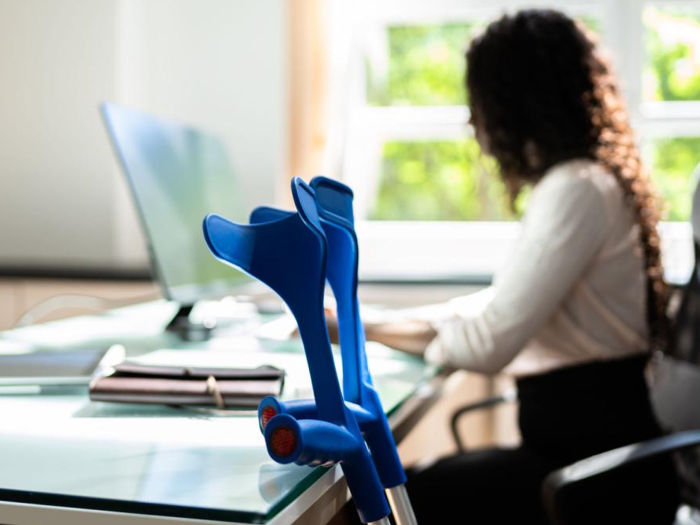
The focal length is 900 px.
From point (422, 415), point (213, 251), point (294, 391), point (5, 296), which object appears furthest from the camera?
point (5, 296)

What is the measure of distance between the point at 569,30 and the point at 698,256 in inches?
17.6

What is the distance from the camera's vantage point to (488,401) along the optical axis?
5.61 ft

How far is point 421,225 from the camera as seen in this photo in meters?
2.98

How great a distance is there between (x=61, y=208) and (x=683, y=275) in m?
1.94

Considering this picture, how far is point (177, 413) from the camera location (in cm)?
101

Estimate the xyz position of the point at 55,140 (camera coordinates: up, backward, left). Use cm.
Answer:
(40, -296, 96)

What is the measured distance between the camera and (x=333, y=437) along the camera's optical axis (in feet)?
2.36

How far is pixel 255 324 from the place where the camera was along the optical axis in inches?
72.6

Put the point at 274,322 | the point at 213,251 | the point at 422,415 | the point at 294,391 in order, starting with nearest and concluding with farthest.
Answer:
the point at 213,251 < the point at 294,391 < the point at 422,415 < the point at 274,322

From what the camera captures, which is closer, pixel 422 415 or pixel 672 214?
pixel 422 415

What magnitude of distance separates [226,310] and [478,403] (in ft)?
1.87

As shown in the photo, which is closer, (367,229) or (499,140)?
(499,140)

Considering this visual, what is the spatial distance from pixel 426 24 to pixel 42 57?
126 cm

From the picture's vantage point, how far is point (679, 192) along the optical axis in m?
2.82

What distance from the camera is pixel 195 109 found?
9.53ft

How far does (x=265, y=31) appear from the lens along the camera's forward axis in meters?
2.85

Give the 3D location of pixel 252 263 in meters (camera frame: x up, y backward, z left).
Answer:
(0.00, -0.73, 0.08)

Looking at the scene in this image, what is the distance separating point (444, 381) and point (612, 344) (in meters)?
0.31

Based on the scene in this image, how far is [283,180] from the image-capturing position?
2.80 metres

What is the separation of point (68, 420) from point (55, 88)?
7.22 feet

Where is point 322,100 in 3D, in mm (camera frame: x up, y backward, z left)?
(489, -2715, 82)

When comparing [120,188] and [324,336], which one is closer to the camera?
[324,336]
